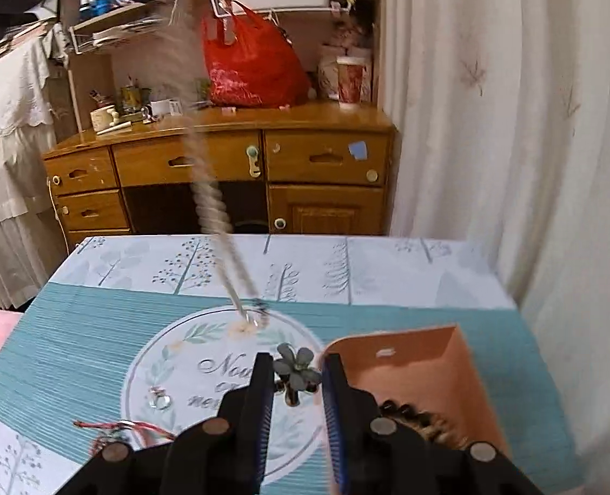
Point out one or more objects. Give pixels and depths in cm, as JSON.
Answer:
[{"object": "round emblem", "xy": [209, 380], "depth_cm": 27.8}, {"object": "teal box lid", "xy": [79, 353], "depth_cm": 29.5}]

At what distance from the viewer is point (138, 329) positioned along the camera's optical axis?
0.328 m

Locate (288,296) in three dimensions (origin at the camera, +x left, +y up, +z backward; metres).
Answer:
(0.019, -0.056, -0.372)

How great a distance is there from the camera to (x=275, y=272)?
40.9 centimetres

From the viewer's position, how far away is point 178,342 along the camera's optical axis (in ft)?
1.035

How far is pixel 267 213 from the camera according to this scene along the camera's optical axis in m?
0.983

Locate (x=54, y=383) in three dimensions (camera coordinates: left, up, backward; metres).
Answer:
(0.268, -0.139, -0.256)

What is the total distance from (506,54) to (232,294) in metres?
0.482

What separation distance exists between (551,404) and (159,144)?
1.028 meters

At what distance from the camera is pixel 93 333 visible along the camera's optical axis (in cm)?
32.0

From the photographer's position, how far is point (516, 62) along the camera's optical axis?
31.5 centimetres

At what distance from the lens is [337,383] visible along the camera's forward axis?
0.299ft

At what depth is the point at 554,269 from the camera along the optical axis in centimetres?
29.1

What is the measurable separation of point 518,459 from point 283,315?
278mm

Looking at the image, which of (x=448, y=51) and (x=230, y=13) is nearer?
(x=448, y=51)

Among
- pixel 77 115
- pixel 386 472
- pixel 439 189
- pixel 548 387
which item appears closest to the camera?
pixel 386 472

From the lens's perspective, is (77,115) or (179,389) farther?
(77,115)

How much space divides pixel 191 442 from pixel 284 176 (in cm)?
87.3
